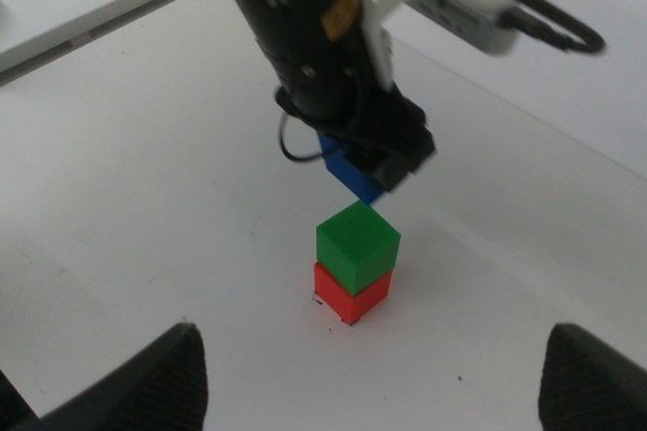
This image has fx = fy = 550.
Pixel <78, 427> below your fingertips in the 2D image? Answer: Yes
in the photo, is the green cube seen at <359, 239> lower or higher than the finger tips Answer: Higher
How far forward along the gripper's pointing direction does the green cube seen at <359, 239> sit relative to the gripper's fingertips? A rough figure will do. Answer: Approximately 30 centimetres
